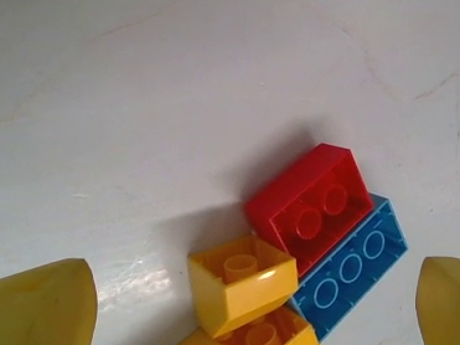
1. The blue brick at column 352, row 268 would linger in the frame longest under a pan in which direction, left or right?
right
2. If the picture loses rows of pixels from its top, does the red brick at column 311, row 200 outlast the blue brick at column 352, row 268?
no
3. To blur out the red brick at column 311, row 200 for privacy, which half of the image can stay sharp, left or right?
left
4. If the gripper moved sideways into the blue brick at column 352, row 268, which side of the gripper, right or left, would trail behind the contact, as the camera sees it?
left
